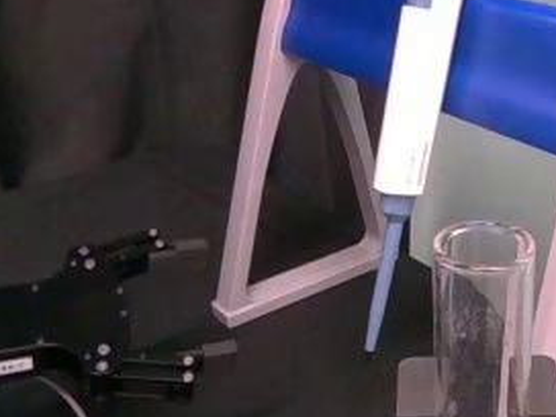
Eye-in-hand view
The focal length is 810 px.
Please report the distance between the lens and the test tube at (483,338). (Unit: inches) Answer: That's 5.4 inches.
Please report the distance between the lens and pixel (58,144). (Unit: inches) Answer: That's 35.2 inches.
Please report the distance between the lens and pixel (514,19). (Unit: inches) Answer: That's 15.4 inches.
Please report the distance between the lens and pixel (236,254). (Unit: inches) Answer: That's 24.6 inches.
